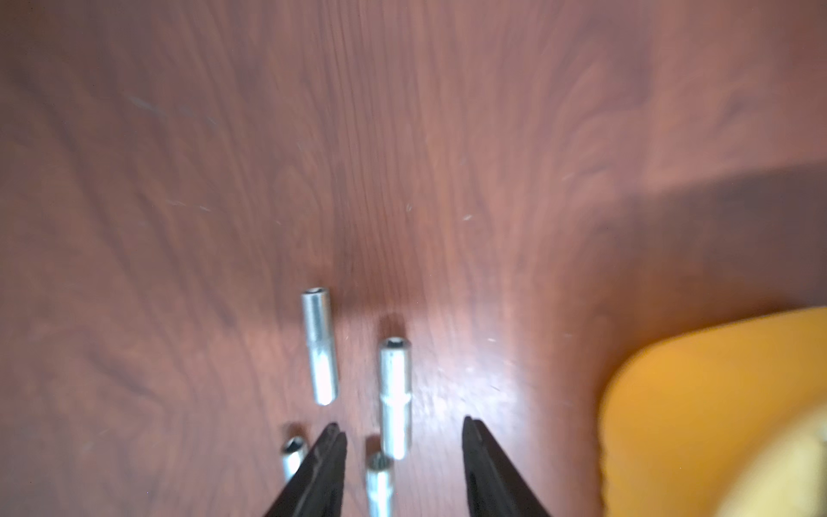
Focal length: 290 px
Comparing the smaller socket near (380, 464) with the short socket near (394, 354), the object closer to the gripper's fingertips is the short socket.
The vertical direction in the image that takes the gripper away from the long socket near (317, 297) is down.
